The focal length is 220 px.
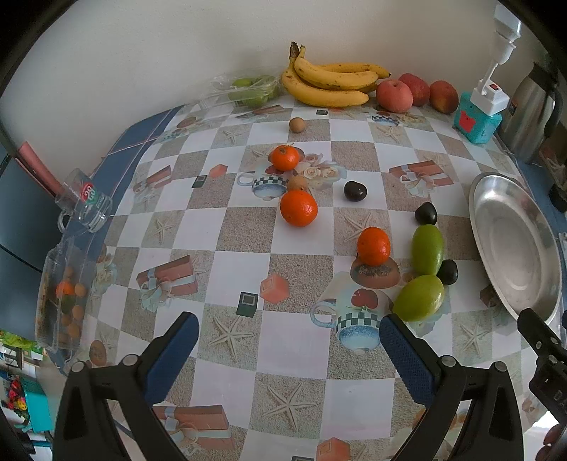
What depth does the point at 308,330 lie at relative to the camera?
0.195 metres

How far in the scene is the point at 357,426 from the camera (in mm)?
146

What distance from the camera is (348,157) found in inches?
11.01

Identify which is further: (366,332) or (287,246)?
(287,246)

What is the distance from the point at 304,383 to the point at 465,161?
40.2 cm

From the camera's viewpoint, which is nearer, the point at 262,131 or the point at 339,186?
the point at 339,186

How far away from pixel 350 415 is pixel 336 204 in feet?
0.752

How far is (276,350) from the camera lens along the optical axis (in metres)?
0.191

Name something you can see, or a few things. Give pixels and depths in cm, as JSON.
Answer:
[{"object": "longer green fruit", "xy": [427, 249], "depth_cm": 18.1}, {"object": "dark plum", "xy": [447, 272], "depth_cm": 17.8}, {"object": "round green fruit", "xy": [419, 298], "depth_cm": 16.2}]

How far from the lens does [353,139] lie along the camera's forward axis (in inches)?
11.48

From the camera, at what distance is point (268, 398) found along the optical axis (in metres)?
0.171

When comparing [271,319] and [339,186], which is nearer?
[271,319]

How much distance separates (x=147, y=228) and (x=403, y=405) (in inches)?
15.51

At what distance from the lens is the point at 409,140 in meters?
0.282

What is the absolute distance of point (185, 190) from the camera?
0.981 ft

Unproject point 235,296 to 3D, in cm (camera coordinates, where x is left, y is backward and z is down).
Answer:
(5.4, -21.9, 4.9)

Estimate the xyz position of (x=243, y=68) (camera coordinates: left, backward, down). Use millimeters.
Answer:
(106, -387, -440)

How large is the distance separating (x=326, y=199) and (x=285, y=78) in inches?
11.22
